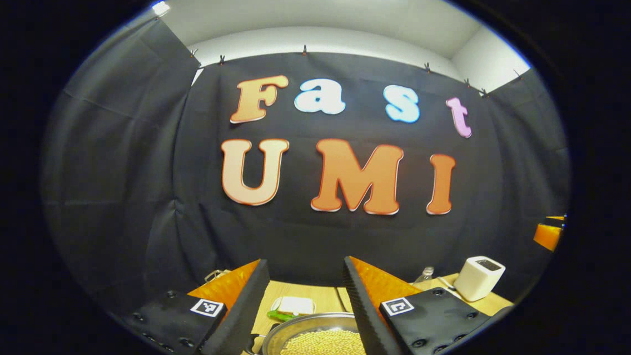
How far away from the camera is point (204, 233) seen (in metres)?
0.83

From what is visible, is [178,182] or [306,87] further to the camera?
[306,87]

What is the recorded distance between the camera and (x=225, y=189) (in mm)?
821

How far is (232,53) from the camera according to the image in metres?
1.09

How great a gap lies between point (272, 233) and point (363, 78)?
44.30 inches

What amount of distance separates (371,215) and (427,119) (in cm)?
68.6

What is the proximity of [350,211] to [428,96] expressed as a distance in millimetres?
946

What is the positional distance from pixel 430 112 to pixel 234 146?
113.1cm

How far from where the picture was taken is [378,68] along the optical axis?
931mm

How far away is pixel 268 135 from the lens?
854mm

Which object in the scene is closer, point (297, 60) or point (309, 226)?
point (309, 226)

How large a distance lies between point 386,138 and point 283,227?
68.8 centimetres

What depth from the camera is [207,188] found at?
2.766 feet

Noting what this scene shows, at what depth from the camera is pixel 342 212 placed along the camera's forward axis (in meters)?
0.76

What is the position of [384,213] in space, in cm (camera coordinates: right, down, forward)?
(31.2, 18.1, 73.7)

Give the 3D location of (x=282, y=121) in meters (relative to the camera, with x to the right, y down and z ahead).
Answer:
(-0.165, -0.333, 0.868)

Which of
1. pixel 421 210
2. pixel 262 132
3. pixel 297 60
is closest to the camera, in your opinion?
pixel 421 210

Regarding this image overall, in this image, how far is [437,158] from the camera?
0.75 meters

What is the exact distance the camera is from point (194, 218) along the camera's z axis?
0.81 meters

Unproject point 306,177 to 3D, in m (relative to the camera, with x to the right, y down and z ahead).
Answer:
(-0.042, 0.001, 0.793)

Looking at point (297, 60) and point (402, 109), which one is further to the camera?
point (297, 60)

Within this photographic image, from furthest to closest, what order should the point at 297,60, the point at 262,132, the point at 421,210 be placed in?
the point at 297,60
the point at 262,132
the point at 421,210

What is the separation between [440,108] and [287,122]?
938 millimetres
